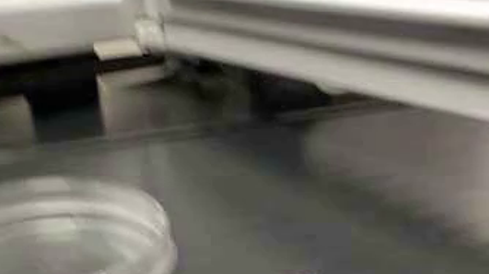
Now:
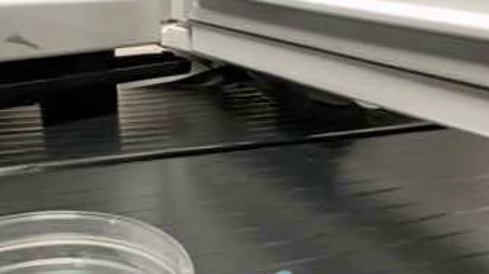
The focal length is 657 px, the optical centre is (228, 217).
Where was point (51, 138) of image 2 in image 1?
[40, 129]
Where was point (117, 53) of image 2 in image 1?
[97, 48]
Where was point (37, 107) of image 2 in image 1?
[25, 102]
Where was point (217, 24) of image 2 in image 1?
[186, 19]
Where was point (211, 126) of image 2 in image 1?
[188, 115]
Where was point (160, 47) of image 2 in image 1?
[135, 41]
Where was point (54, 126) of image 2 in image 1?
[43, 119]
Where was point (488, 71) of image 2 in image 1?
[415, 46]
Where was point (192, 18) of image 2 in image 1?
[164, 15]
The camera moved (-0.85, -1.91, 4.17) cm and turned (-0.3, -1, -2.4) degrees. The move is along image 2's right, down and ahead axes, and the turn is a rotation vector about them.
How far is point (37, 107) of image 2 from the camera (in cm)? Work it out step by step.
In image 1: (25, 102)
Lens distortion: small
Corrected for the turn = (25, 102) rotated by (0.3, 1, 2.4) degrees = (42, 91)
Shift in y = 91 - 107 = -16 px
Pixels from centre = 91 - 217 = -126 px
Depth = (focal length * move down - pixels from centre * move ahead) / shift = (657 * (-1.91) - (-126) * 4.17) / (-16) = (-1254.87 - (-525.42)) / (-16) = -729.45 / (-16) = 45.6 cm
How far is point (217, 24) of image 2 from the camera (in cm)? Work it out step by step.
In image 1: (186, 19)
Lens distortion: small
Corrected for the turn = (186, 19) rotated by (0.3, 1, 2.4) degrees = (206, 14)
Shift in x = 206 - 217 = -11 px
Pixels from centre = 206 - 228 = -22 px
Depth = (focal length * move right - pixels from centre * move ahead) / shift = (657 * (-0.85) - (-22) * 4.17) / (-11) = (-558.45 - (-91.74)) / (-11) = -466.71 / (-11) = 42.4 cm
